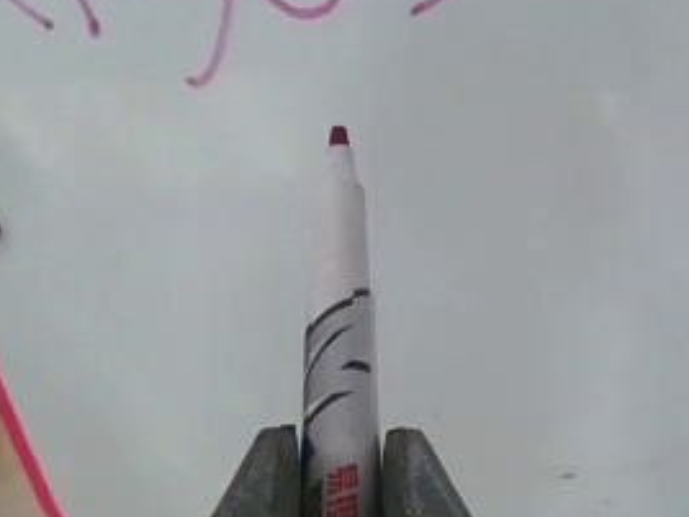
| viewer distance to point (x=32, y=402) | 37.2 cm |
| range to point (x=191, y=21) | 29.2 cm |
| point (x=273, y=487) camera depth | 11.3 cm |
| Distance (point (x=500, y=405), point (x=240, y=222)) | 9.2 cm |
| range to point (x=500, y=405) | 32.5 cm |
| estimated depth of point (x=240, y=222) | 31.8 cm |
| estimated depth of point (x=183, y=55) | 29.8 cm |
